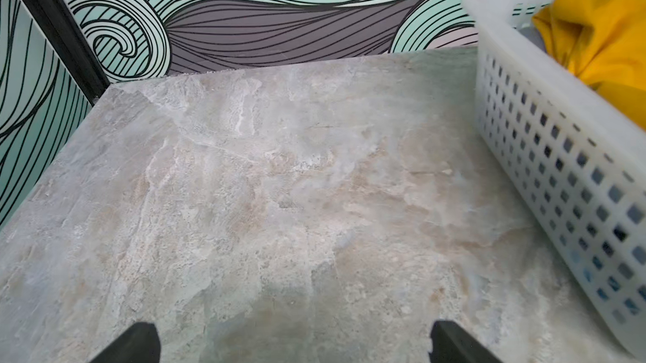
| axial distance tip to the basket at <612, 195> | 44 millimeters |
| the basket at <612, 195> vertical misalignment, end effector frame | up by 23 millimeters |
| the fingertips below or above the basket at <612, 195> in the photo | below |
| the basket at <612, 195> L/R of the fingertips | right |
